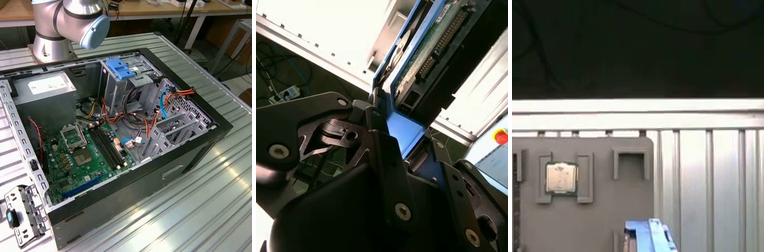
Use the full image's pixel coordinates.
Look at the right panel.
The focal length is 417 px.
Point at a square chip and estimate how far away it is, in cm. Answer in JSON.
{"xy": [559, 179], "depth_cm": 46.9}
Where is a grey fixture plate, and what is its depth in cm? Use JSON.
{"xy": [564, 225], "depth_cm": 47.9}
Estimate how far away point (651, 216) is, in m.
0.485
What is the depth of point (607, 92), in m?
1.322
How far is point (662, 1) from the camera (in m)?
1.323
